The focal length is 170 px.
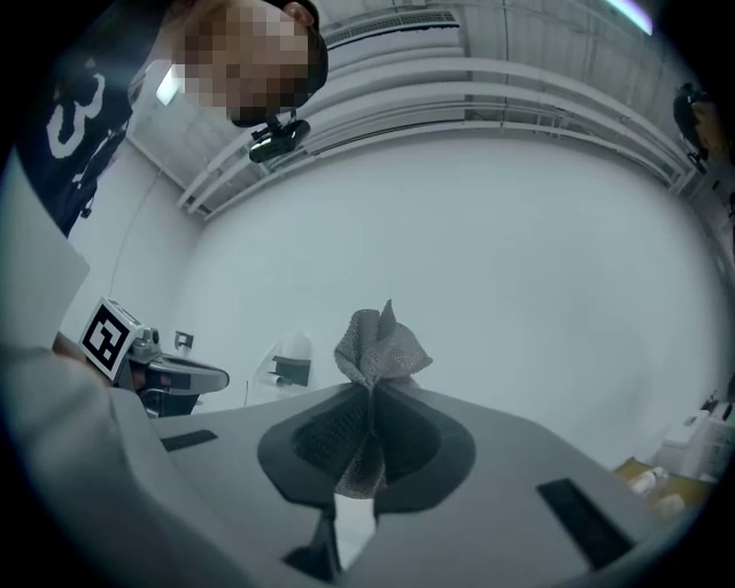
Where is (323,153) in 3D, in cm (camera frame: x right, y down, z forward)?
(-40.7, -122.2, 123.9)

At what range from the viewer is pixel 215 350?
91.4 cm

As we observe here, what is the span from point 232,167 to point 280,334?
1.879 meters

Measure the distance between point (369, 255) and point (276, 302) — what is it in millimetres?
538

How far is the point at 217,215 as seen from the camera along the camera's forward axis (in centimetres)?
198.2

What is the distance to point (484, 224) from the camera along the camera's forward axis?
2.050ft

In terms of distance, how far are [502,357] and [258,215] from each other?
6.232 ft

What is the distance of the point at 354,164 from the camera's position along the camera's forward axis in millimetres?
1125

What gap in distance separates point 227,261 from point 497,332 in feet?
6.057

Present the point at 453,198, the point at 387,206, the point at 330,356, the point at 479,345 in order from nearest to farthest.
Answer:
the point at 479,345, the point at 330,356, the point at 453,198, the point at 387,206

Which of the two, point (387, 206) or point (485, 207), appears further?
point (387, 206)

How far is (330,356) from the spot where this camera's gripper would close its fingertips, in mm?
581

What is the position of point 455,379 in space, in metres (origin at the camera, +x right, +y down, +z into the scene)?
(0.256, 0.258, 0.464)

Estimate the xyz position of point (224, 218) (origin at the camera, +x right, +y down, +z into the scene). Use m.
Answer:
(-1.877, -0.973, 1.751)

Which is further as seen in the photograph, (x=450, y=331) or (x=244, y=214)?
(x=244, y=214)

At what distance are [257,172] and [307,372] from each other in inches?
93.69

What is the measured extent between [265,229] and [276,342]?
0.929 meters

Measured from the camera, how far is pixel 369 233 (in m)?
0.802

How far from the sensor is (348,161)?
1.179 metres

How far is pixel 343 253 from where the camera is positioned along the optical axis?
2.648 feet

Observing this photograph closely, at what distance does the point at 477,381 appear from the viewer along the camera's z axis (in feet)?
1.439

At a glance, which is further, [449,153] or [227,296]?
[227,296]

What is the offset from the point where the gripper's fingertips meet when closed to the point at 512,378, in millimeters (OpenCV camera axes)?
(429, 197, 295)

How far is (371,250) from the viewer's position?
0.757m

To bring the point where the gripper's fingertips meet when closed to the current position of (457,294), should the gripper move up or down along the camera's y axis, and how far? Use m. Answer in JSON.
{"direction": "up", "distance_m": 0.052}

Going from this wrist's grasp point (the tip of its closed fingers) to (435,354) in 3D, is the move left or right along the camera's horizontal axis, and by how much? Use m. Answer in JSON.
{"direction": "right", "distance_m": 0.213}

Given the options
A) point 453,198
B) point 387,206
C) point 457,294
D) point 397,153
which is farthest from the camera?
point 397,153
